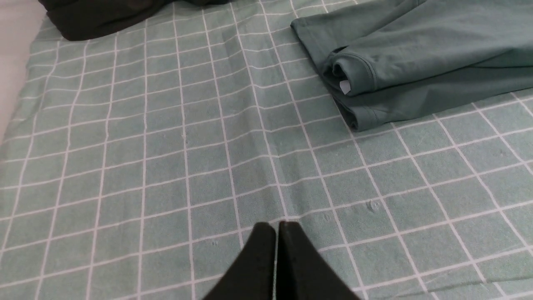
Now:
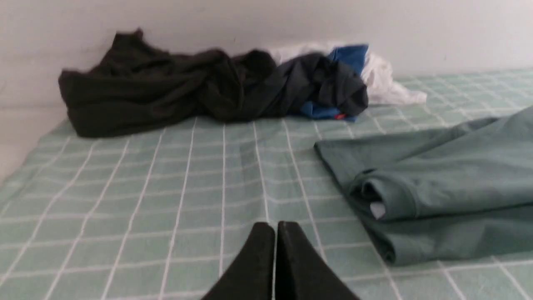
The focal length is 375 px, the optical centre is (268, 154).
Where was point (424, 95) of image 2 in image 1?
out of view
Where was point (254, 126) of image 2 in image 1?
[231, 8]
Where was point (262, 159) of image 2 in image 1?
[245, 46]
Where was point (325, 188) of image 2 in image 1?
[303, 69]
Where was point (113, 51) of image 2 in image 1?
out of view
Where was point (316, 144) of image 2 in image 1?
[292, 23]
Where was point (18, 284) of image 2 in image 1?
[75, 182]
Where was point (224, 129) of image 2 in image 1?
[203, 15]
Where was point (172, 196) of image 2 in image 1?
[172, 92]
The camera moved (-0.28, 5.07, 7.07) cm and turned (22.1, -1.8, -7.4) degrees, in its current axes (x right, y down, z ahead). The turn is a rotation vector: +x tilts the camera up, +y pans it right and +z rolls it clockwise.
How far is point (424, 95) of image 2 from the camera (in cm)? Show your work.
In image 1: out of view, so can't triangulate
Depth by eye ≈ 68.6 cm
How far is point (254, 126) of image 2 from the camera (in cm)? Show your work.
In image 1: (231, 8)
Lens distortion: small
Without the rotation = (231, 8) rotated by (-22.1, 1.8, 7.4) degrees = (254, 157)
Disparity in y = 157 - 126 = 31 px
Pixels from centre = 157 - 154 = 3 px
Depth = (focal length × move down - pixels from centre × move ahead) / disparity = (375 × 5.07 - 3 × 7.07) / 31 = (1901.25 - 21.21) / 31 = 1880.04 / 31 = 60.6 cm
